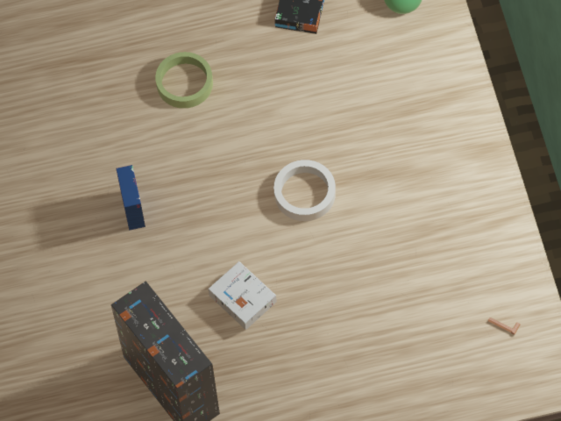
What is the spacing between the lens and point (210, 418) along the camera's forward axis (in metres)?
3.316

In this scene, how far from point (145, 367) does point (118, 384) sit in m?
0.108

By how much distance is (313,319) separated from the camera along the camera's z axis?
3.391 m

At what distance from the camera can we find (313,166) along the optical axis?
348.3 centimetres

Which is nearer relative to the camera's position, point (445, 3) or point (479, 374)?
point (479, 374)

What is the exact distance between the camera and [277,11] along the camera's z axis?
11.840 ft

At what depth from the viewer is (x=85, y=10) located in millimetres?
3652

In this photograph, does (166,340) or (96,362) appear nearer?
(166,340)

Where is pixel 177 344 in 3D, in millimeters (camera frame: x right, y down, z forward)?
(-150, 194, 3159)

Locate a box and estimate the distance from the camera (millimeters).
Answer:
(131, 197), 3399 millimeters

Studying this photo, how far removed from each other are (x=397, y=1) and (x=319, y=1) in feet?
0.433

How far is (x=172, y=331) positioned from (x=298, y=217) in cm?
38.1

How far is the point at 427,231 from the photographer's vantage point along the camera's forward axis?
345.3 centimetres

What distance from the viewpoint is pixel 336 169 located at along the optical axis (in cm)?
350.6

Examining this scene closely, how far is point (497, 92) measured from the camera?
170.78 inches

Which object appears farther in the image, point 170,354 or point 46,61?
point 46,61

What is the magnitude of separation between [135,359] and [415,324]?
44.1 cm

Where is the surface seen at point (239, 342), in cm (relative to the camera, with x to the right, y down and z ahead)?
(-6.3, 20.5, 337.8)
